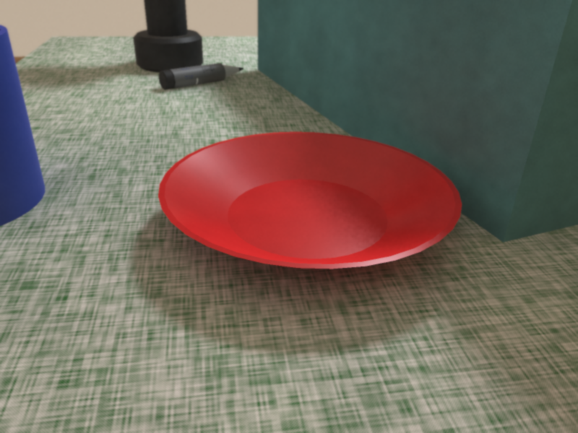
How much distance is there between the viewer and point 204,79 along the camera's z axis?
0.49 meters

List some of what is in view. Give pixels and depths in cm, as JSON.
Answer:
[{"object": "plate", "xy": [309, 200], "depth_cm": 27.9}]

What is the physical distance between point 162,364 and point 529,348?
13.6 cm

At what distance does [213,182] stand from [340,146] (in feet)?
0.28

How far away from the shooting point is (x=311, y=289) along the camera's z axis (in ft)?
0.71

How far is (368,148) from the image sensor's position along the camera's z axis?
0.31 meters

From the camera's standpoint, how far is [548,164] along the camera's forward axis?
0.24 metres

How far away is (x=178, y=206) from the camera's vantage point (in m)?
0.24

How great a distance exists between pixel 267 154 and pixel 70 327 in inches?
6.25

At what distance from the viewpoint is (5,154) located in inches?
9.68

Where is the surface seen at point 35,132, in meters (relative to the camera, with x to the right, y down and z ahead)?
(-0.188, -0.062, 0.369)

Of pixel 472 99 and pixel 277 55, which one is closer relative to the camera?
pixel 472 99

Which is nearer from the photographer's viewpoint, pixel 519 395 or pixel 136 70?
pixel 519 395

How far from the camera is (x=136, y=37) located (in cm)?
52.9

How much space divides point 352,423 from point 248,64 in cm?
48.9

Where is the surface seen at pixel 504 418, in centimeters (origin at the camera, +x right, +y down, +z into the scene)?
(6.9, 6.5, 16.0)

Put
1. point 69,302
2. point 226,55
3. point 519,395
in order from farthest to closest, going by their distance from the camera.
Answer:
1. point 226,55
2. point 69,302
3. point 519,395

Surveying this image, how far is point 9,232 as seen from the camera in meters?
0.25
